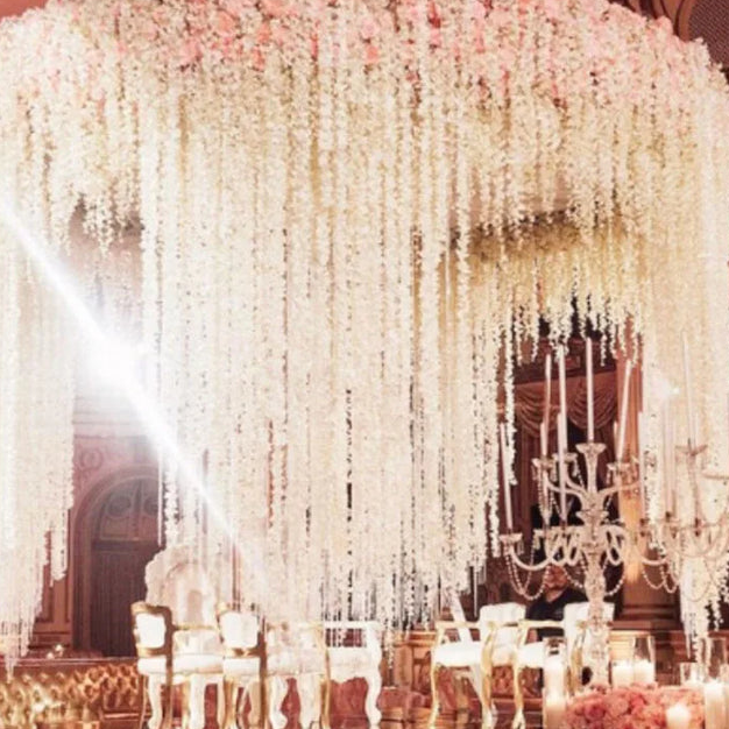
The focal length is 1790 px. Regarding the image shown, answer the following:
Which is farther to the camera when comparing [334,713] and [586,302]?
[334,713]

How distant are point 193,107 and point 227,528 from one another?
214cm

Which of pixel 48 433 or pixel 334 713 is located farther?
pixel 334 713

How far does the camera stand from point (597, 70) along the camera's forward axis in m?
7.21

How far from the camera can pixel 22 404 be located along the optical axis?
28.0 ft

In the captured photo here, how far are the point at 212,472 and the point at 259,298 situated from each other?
3.70ft

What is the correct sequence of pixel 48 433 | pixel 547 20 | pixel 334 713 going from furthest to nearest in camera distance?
pixel 334 713 → pixel 48 433 → pixel 547 20

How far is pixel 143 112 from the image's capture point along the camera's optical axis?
7102mm

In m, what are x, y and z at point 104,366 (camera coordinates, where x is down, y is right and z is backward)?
(0.02, -2.37, -16.29)

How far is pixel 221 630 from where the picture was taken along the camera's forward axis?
31.6 ft

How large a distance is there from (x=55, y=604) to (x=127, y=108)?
10327 millimetres

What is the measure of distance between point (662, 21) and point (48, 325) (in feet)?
10.4

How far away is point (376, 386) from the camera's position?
24.9ft

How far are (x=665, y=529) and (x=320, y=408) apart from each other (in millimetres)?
1614

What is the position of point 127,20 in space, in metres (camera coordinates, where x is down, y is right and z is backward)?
(-1.32, -0.91, -6.86)

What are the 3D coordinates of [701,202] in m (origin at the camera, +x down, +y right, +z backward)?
(-0.72, 1.49, -7.91)

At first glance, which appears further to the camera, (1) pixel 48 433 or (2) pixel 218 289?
(1) pixel 48 433

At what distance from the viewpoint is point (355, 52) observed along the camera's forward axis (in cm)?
690

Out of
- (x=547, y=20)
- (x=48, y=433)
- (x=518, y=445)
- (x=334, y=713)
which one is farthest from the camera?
(x=518, y=445)

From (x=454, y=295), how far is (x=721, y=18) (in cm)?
246

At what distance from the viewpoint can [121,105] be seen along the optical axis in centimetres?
714

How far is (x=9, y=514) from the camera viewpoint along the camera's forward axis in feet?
27.9

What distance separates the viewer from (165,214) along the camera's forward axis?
736cm
